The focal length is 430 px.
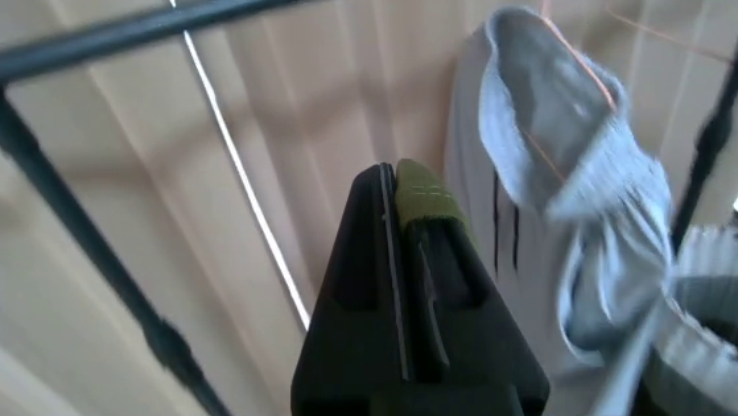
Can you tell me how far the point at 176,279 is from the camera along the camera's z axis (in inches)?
27.51

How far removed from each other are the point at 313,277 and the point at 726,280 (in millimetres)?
862

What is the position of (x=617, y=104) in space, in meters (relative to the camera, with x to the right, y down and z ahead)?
(0.187, -0.078, 0.322)

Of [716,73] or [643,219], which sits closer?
[643,219]

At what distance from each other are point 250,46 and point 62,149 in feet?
0.818

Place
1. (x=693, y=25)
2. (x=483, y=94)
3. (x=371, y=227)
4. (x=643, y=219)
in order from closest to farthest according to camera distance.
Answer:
(x=371, y=227) < (x=643, y=219) < (x=483, y=94) < (x=693, y=25)

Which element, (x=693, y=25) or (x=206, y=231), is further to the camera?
(x=693, y=25)

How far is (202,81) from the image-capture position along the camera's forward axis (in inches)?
19.71

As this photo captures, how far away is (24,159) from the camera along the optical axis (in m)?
0.280

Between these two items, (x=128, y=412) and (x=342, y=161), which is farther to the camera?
(x=128, y=412)

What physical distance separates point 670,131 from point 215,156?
100.5 cm

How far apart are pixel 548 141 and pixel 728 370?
1.906 feet

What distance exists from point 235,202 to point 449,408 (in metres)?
0.600

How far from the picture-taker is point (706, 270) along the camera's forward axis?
0.911 metres

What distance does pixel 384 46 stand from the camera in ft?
1.938

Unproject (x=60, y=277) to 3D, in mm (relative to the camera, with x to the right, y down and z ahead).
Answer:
(-445, 101, 612)

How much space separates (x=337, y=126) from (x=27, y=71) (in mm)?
424

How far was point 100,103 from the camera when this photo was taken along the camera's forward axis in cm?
51.3

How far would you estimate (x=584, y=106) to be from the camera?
0.367 meters

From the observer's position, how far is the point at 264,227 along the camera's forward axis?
26.19 inches

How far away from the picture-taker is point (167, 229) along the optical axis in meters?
0.654

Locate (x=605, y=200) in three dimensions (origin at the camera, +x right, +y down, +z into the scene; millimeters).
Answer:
(171, -6, 311)

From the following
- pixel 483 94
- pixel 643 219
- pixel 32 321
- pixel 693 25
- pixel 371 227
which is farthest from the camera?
pixel 693 25
